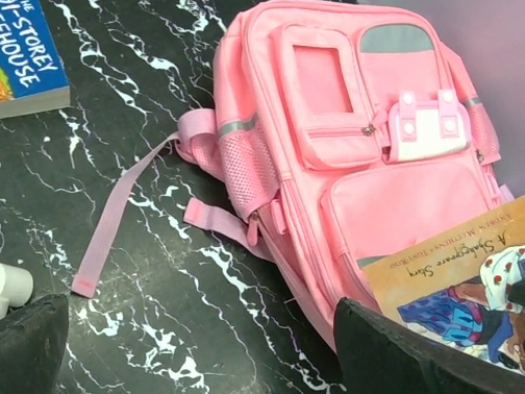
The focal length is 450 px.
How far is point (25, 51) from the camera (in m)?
0.434
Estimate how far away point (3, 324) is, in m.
0.112
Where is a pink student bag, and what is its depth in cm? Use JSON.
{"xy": [345, 138], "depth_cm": 45.2}
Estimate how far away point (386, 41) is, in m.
0.515
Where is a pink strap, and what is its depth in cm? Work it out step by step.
Location: (93, 262)
Endpoints: (75, 293), (153, 148)
Apparent size = √((153 - 75)² + (293 - 148)²) = 165 px
Physical size ≈ 16.4 cm
Distance = focal length · physical size / apparent size = 450 · 16.4 / 165 = 44.7 cm
